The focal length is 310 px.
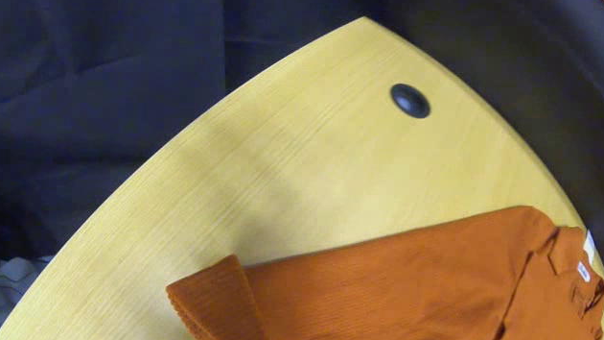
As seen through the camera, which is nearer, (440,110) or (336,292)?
(336,292)

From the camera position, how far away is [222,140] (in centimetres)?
25.5

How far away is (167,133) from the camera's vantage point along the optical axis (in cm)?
69.1

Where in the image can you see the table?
(272, 167)

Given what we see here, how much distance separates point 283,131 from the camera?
0.274 metres

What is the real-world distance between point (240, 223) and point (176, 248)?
0.173 ft

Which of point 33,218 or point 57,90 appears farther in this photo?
point 33,218

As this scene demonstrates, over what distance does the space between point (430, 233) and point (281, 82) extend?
21.9 cm

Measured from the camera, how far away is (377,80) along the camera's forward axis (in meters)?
0.341

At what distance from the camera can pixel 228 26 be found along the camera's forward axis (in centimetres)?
46.0

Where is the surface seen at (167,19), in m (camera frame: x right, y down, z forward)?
(-0.191, -0.282, 0.394)

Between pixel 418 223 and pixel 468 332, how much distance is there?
136 millimetres

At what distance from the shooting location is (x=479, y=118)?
366 mm

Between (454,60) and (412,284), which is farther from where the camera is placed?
(454,60)

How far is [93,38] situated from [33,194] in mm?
670

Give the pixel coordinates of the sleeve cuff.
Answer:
(222, 315)

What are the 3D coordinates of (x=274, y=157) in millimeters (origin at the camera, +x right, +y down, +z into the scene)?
(-23, -12, 259)

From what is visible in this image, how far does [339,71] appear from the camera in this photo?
333 mm

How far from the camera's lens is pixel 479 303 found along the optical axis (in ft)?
0.804
